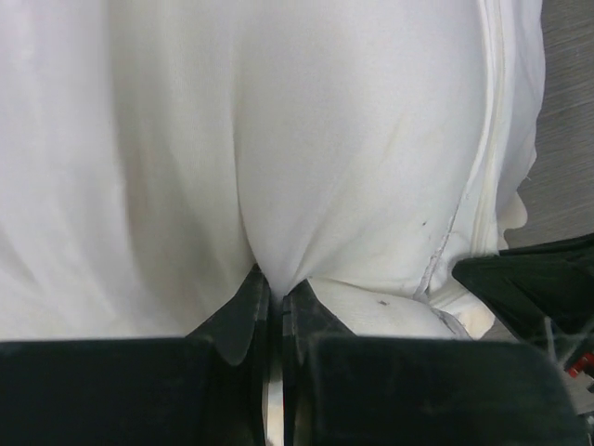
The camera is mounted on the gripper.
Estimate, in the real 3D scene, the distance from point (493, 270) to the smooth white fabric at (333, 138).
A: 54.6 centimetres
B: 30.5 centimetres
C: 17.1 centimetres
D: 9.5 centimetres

C

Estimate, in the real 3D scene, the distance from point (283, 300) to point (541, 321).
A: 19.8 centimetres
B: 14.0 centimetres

A

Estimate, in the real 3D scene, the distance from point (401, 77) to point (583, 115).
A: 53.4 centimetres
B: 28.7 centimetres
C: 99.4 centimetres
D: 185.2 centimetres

B

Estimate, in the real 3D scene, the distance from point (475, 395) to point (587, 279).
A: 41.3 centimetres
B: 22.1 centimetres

B

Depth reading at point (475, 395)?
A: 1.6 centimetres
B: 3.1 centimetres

B

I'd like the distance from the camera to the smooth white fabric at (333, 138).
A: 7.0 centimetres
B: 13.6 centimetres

B

